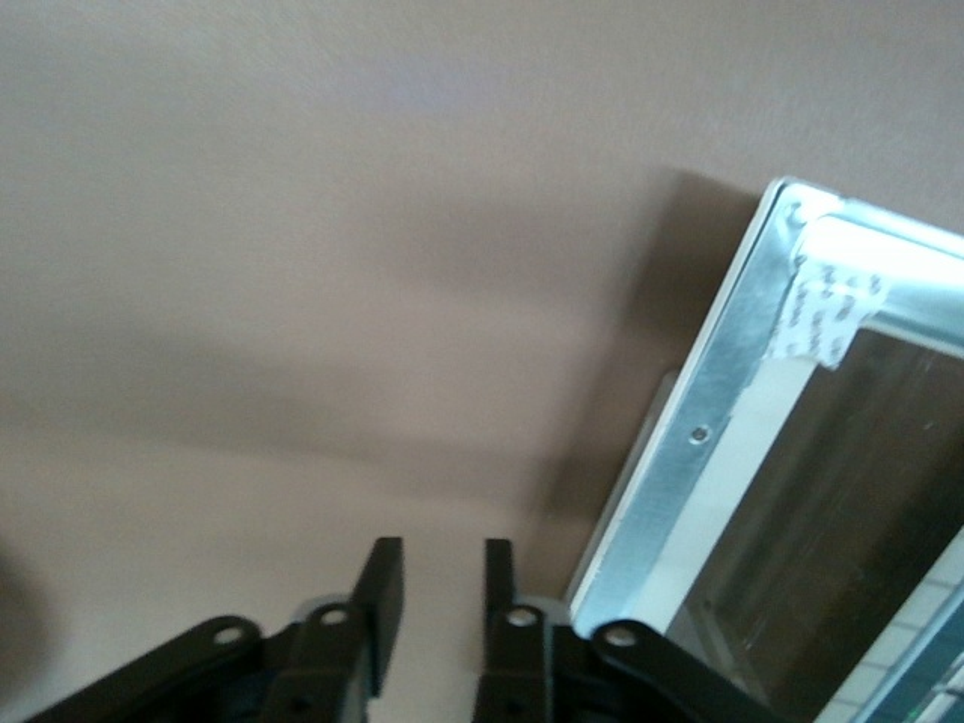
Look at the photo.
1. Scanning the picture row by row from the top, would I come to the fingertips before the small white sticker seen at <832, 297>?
No.
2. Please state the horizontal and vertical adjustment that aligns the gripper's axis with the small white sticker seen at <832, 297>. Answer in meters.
The sideways and vertical offset from the gripper's axis to the small white sticker seen at <832, 297> is 0.117 m right and 0.070 m up.
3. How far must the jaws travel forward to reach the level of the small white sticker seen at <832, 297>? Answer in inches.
It's 1.4 in.
